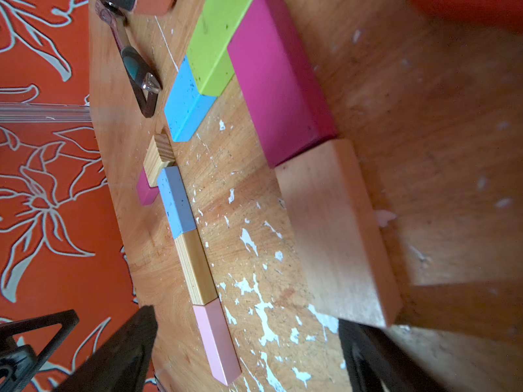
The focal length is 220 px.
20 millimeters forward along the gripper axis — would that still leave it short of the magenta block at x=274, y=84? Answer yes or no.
yes
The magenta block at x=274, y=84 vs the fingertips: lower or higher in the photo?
In the photo, the magenta block at x=274, y=84 appears higher than the fingertips.
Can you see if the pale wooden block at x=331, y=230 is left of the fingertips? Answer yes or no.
no
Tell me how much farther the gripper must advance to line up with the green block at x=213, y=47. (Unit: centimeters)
About 7.0 centimeters along the axis.
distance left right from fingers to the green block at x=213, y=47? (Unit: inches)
0.8 inches to the left to line up with the green block at x=213, y=47.
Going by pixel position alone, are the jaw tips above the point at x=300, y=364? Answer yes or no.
Yes.
